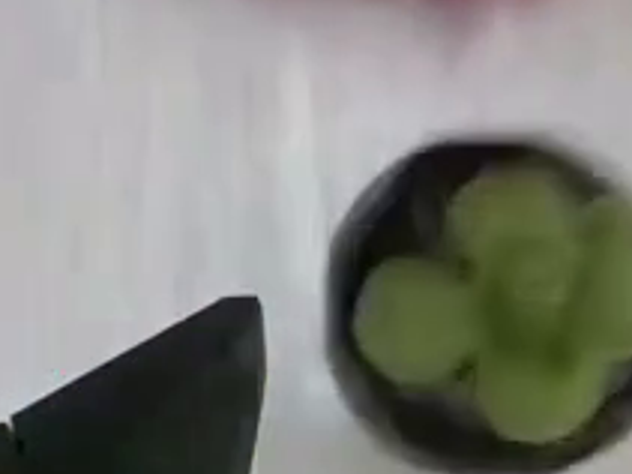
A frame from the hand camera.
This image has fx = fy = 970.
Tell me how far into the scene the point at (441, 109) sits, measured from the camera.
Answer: 21 cm
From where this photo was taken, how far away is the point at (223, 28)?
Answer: 23 cm
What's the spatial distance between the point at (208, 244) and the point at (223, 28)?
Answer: 5 cm
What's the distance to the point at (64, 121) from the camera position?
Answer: 23 cm
